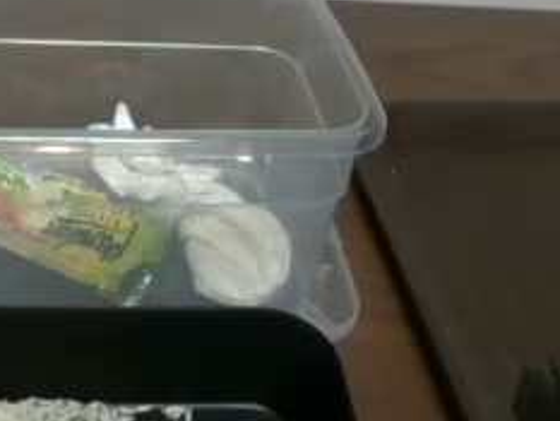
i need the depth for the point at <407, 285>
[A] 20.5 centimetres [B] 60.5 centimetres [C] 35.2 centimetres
[C] 35.2 centimetres

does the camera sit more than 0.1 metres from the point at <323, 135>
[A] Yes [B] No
[A] Yes

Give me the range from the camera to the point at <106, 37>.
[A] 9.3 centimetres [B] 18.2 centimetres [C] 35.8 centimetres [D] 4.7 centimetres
[C] 35.8 centimetres

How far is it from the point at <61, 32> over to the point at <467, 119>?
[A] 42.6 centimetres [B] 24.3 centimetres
[B] 24.3 centimetres

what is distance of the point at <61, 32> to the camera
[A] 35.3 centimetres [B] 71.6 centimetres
[A] 35.3 centimetres

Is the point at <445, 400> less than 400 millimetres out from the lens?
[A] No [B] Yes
[B] Yes

